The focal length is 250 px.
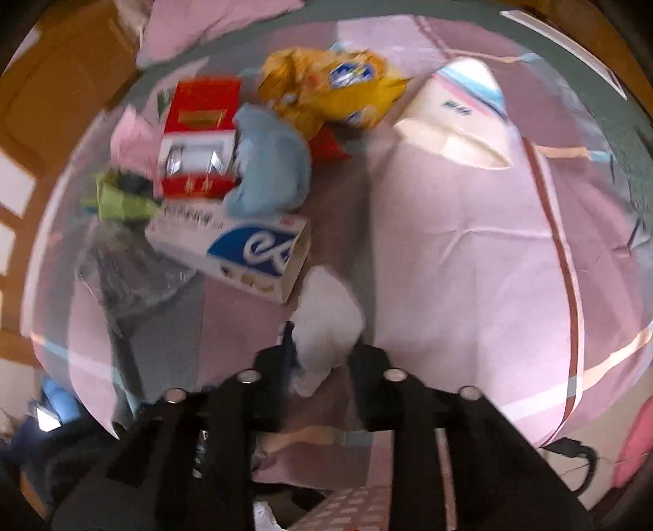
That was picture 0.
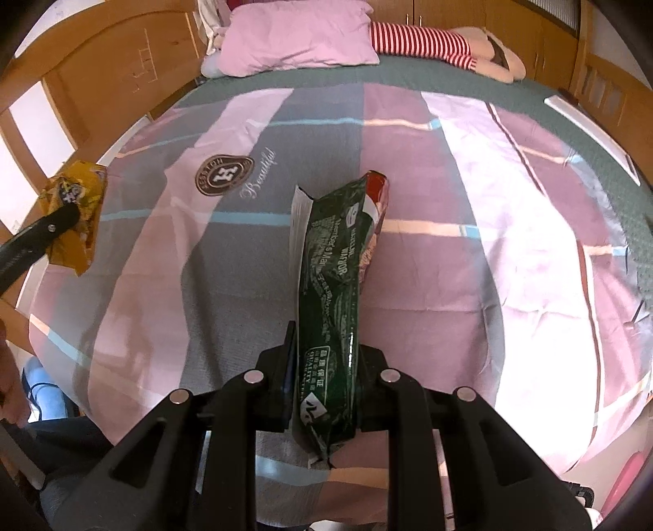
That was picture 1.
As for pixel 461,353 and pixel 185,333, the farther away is pixel 185,333.
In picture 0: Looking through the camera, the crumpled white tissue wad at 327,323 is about one hundred four millimetres away.
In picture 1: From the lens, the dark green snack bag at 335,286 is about one hundred two millimetres away.
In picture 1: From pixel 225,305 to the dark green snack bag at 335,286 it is one hundred twenty-five millimetres.
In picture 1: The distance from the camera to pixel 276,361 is eighty-six millimetres.
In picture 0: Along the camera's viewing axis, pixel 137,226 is one hundred ninety-nine millimetres out.
